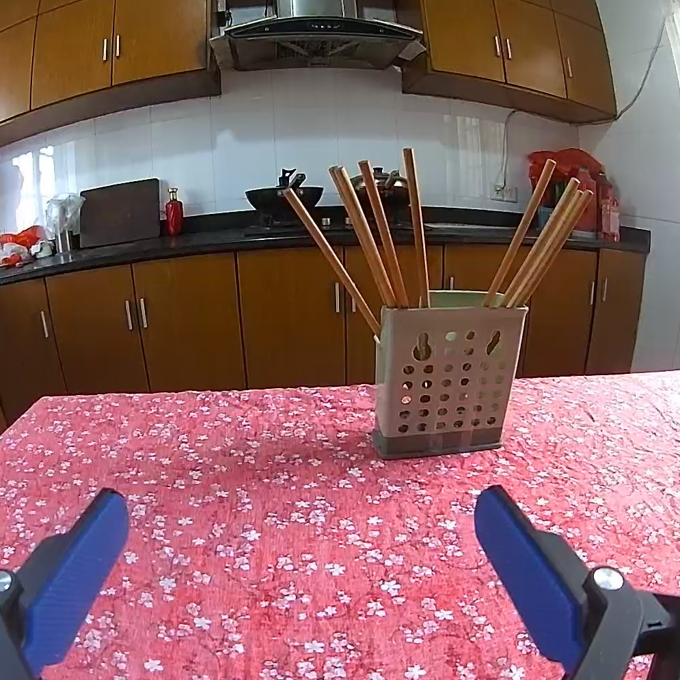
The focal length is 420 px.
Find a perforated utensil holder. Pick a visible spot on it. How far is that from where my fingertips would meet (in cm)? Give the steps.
Where the fingertips would meet: at (302, 486), depth ≈ 13.1 cm
Perforated utensil holder: at (447, 360), depth ≈ 33.8 cm
Forward = object depth - fingertip depth = 33.8 - 13.1 = 20.7 cm
Right of the fingertips ≈ 12.1 cm
Down from the fingertips ≈ -4.8 cm
Straight-line distance = sqrt(forward^2 + right^2 + down^2) = sqrt(20.7^2 + 12.1^2 + (-4.8)^2) = 24.5 cm
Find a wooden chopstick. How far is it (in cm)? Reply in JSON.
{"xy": [318, 240], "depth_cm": 29.2}
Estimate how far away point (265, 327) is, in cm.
147.8
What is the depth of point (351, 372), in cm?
157.0
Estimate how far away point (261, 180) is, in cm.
179.6
